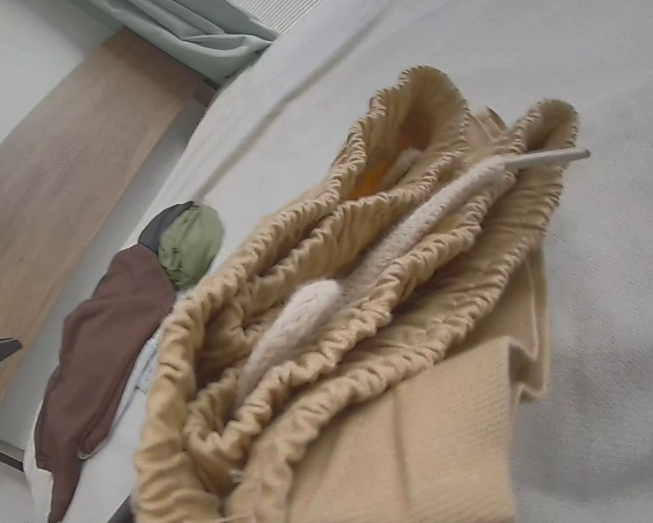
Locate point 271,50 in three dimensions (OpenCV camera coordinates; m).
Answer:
(-0.146, -0.681, 1.004)

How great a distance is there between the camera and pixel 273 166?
43.8 cm

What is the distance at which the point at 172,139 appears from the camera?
1127 mm

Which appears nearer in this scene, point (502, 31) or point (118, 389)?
point (502, 31)

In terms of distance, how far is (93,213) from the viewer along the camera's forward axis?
0.827 m

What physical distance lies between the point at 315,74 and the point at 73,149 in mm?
786

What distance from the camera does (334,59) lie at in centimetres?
50.4

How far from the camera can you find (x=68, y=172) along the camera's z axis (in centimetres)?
78.9

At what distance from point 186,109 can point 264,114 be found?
794mm

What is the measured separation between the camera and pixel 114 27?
98.0 cm

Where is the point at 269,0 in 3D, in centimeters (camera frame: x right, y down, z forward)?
(-14.5, -88.5, 99.3)

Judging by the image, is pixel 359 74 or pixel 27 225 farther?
pixel 27 225

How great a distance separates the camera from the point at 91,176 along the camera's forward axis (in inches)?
33.00

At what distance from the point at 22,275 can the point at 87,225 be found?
23.3cm

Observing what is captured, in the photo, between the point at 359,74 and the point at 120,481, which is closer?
the point at 120,481

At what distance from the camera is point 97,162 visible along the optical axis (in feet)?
2.828

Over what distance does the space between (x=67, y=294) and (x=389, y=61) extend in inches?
36.42

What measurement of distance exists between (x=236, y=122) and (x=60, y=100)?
0.651 m

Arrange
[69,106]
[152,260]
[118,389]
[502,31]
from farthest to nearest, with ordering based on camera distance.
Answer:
[69,106] → [152,260] → [118,389] → [502,31]

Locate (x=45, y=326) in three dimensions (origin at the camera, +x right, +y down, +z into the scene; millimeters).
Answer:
(-720, 181, 700)

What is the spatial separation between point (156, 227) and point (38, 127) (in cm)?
69.0

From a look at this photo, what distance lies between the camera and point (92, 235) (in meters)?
0.813

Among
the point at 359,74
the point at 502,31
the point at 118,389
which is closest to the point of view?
the point at 502,31
